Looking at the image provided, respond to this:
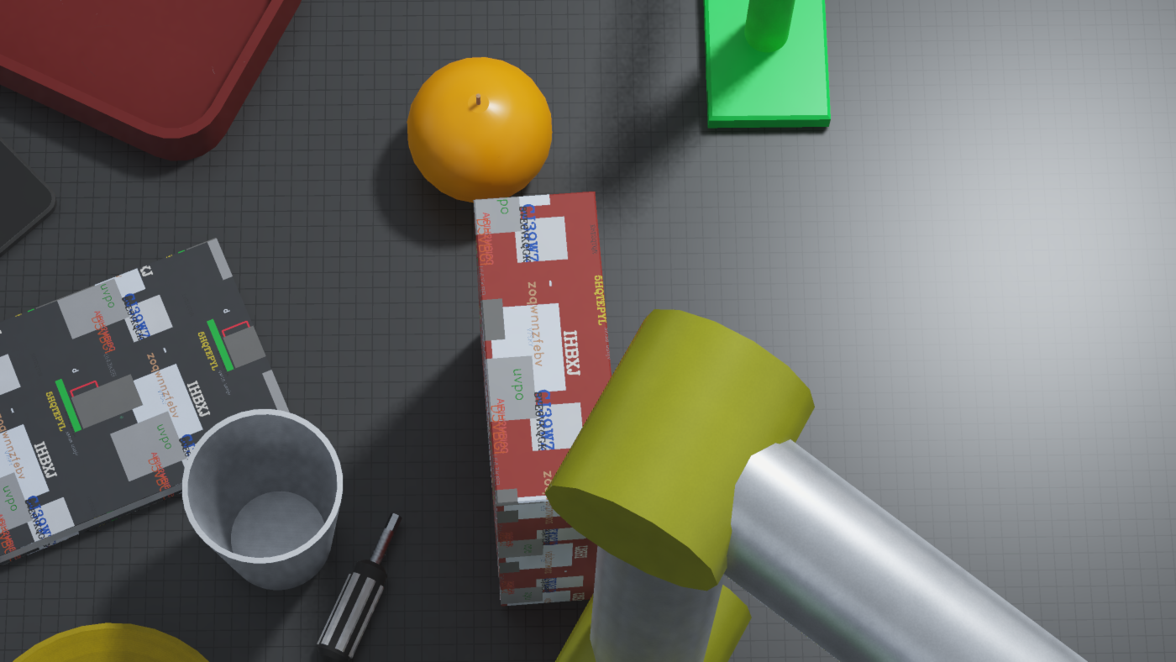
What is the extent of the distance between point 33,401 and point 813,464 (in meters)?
0.656

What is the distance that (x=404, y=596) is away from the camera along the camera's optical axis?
5.360 ft

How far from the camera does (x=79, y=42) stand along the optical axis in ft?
5.704

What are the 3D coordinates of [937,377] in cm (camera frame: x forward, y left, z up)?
(168.2, -20.1, -2.7)

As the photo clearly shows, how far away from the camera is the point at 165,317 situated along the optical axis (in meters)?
1.667

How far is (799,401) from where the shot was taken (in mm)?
1131

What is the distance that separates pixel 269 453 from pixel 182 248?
0.537 feet

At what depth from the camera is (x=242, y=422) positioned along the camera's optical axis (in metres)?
1.559

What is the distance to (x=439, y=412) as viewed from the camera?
1.670 metres

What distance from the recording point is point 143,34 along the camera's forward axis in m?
1.741

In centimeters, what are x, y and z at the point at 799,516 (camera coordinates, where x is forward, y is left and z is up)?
(111.2, -8.0, -7.0)

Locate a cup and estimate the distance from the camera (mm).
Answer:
(265, 496), 1647 mm

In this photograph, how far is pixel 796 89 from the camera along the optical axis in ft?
5.655

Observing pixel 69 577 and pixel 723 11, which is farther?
pixel 723 11

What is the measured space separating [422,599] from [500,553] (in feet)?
0.406

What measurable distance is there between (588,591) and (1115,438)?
317 millimetres

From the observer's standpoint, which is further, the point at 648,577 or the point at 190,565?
the point at 190,565

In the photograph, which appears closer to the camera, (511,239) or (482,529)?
(511,239)
